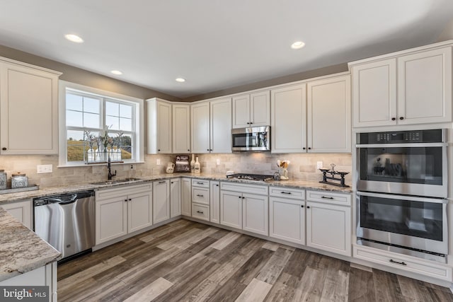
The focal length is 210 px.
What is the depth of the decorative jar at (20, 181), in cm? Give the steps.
Edge pixels: (10, 181), (28, 181)
Real span ≈ 21.7 cm
Span in the image = 28 - 10 = 18 px
Depth = focal length × real span / span in the image = 210 × 21.7 / 18 = 253.2 cm
